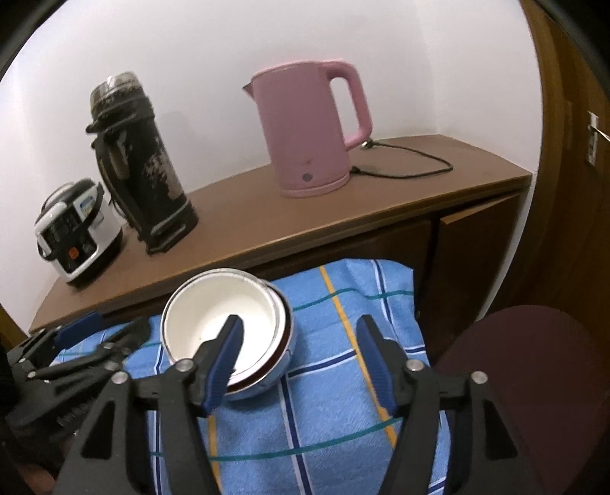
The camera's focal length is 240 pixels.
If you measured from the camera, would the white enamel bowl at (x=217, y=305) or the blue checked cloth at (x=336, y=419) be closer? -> the blue checked cloth
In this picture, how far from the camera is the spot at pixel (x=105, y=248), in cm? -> 37.5 centimetres
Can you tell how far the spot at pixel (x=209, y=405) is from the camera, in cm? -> 6.4 centimetres
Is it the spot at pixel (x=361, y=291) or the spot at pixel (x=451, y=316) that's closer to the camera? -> the spot at pixel (x=361, y=291)
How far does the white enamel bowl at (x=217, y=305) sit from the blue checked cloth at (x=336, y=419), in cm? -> 15.9 centimetres
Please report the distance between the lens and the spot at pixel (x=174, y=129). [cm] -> 50.4 centimetres
